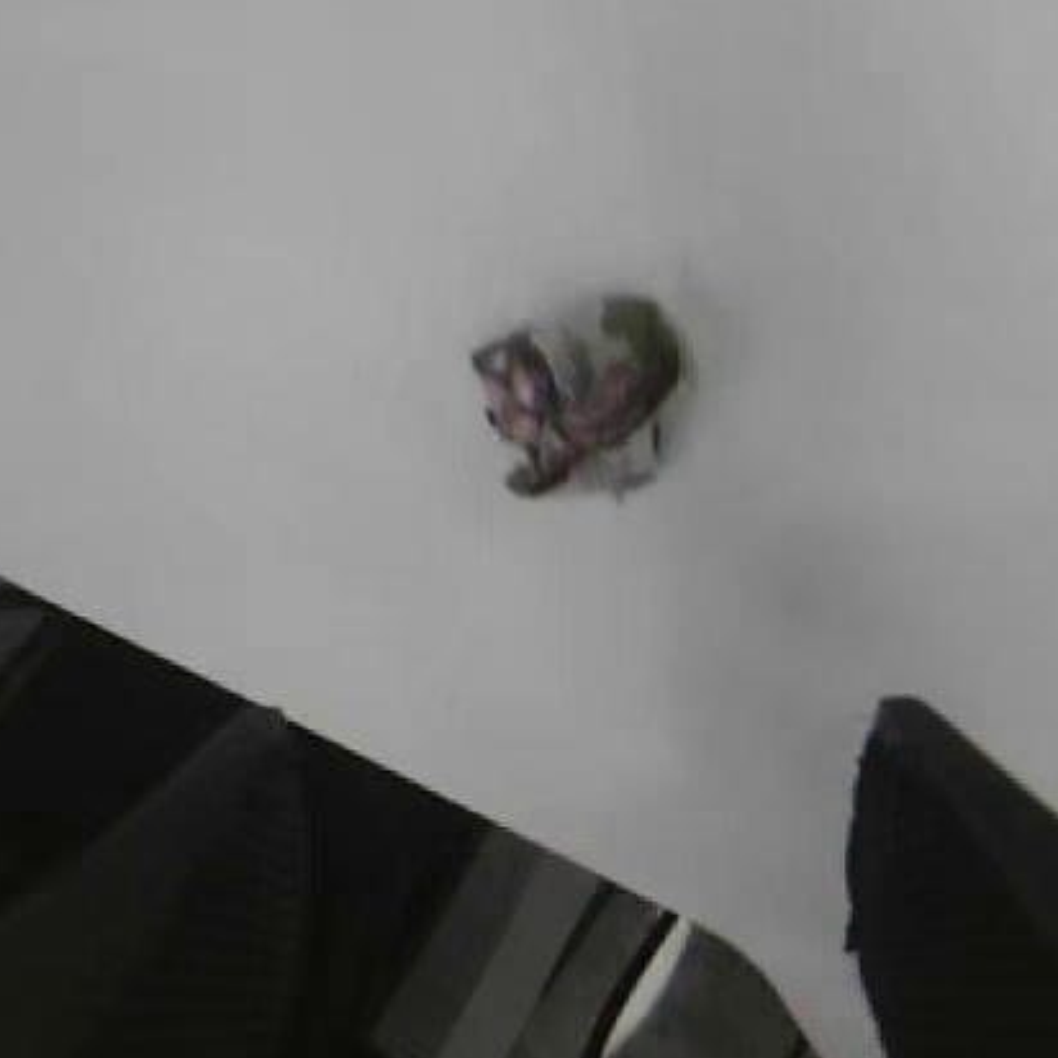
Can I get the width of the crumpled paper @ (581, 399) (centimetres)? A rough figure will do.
4

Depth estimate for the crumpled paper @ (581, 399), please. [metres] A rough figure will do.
0.26

